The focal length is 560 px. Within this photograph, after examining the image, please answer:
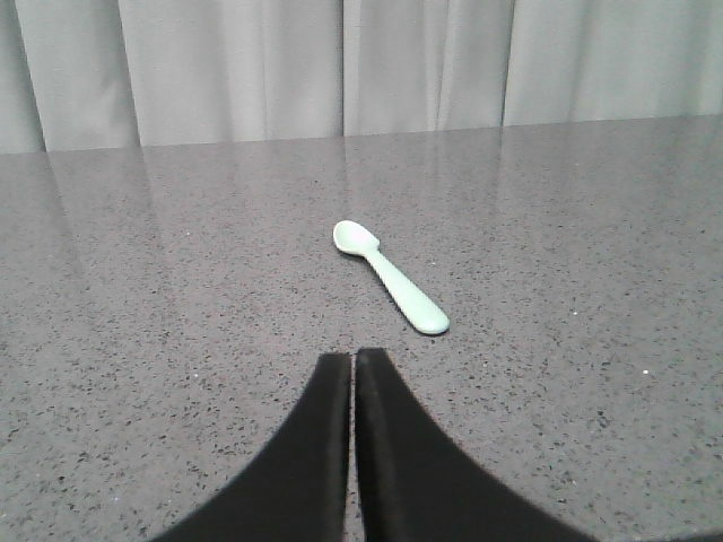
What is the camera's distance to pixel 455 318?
1.123 feet

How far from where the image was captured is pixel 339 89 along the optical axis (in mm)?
755

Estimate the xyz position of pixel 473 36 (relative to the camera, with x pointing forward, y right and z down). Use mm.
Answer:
(746, 166, -280)

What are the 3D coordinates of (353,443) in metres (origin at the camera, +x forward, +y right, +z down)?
(0.167, 0.001, 0.058)

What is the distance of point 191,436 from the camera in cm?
25.9

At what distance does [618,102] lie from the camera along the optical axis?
81.8cm

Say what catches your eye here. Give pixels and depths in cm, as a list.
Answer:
- spoon (390, 277): 37.4 cm

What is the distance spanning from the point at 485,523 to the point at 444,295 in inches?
12.28

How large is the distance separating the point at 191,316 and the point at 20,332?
100 mm

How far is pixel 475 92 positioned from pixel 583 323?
517 mm

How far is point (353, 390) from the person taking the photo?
106mm

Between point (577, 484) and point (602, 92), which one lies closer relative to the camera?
point (577, 484)

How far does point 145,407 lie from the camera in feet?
0.914

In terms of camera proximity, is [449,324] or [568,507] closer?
[568,507]

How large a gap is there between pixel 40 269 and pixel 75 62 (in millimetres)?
384

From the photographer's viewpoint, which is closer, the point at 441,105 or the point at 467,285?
the point at 467,285

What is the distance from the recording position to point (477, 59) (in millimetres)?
760

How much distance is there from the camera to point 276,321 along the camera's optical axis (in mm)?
345
